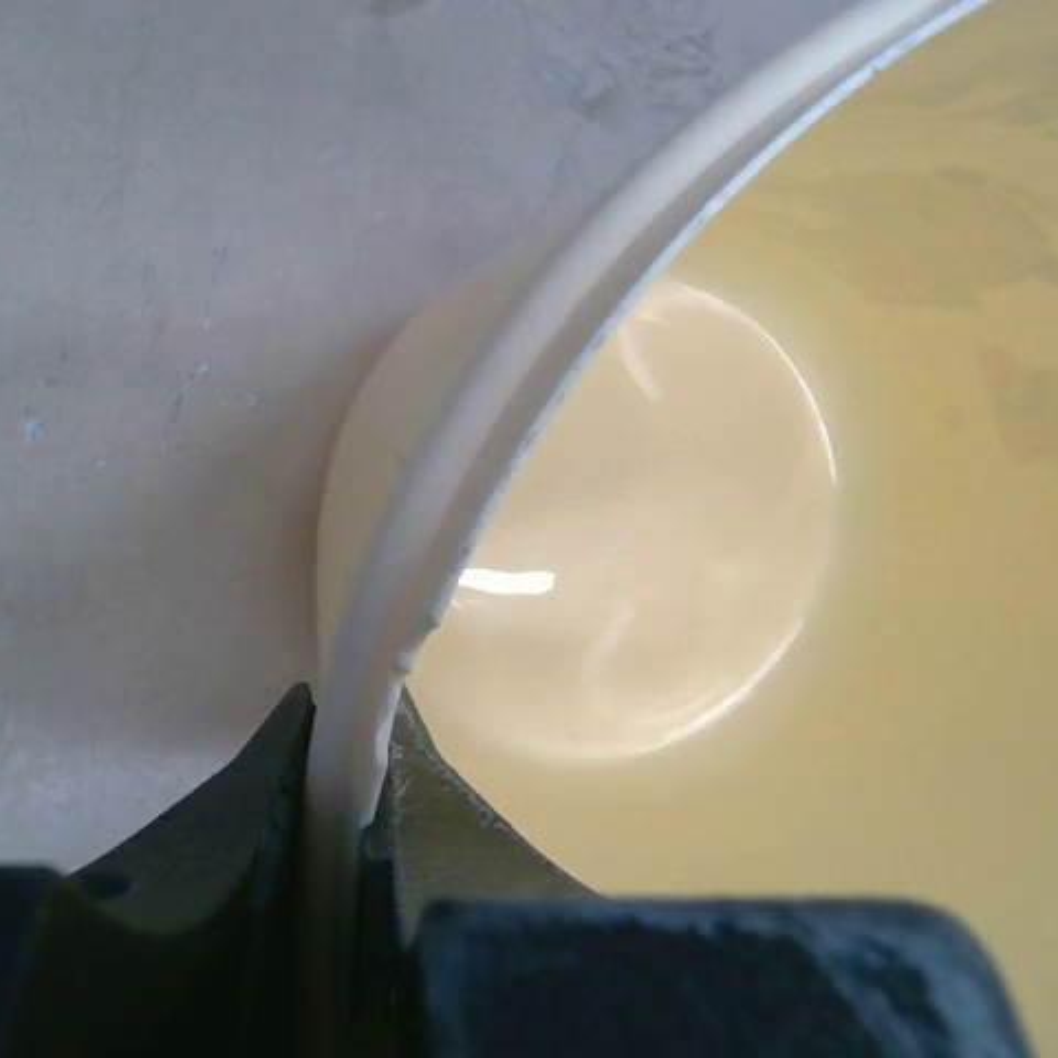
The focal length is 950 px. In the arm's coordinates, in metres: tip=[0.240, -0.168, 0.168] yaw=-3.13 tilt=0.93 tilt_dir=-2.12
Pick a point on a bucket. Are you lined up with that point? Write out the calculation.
Bucket: pixel (825, 474)
Going straight down, the gripper lands at: (55, 585)
Offset right in the image ≈ 0.160 m
Offset up in the image ≈ 0.034 m
Image right, in the arm's axes = (cos(yaw), sin(yaw)) = (cos(-3.13), sin(-3.13)) = (-1.000, -0.012)
Image up, in the arm's axes = (-sin(yaw), cos(yaw)) = (0.012, -1.000)
Move = offset right × image right + offset up × image up = 0.160 × (-1.000, -0.012) + 0.034 × (0.012, -1.000) = (-0.160, -0.036) m
New position = tip + move = (0.240, -0.168) + (-0.160, -0.036) = (0.080, -0.204) m
Distance to move = √((-0.160)² + (-0.036)²) = 0.164 m
Lined up (within 0.02 m)? 0.164 ≥ 0.02, so no
